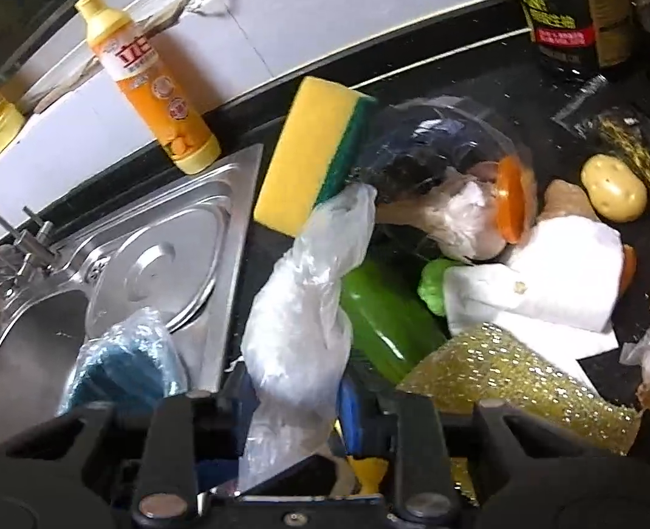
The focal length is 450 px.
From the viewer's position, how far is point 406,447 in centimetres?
7.4

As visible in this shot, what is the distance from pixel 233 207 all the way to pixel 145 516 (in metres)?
0.395

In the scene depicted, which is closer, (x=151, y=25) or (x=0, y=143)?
(x=151, y=25)

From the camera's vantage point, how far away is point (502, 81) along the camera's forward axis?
1.202 ft

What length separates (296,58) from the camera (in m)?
0.459

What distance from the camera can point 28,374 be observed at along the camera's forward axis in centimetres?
50.1

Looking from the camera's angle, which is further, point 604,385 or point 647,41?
point 647,41

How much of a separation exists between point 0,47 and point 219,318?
0.644 m

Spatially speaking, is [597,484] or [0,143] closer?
[597,484]

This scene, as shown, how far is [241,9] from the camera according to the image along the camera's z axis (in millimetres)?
412

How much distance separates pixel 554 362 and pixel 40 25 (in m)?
0.768

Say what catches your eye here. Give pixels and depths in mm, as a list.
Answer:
- yellow sponge (313, 154): 193 mm
- potato (615, 196): 223 mm
- steel sink (156, 257): 477 mm

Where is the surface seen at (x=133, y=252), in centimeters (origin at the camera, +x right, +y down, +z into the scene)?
(-22.7, -1.4, 50.2)

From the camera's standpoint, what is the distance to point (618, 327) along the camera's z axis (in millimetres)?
206

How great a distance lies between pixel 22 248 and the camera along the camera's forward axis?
0.548 meters

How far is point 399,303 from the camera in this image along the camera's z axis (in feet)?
0.805

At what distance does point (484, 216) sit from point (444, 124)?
0.168 feet

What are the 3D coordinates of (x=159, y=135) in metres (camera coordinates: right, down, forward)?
(-0.184, -0.145, 0.468)
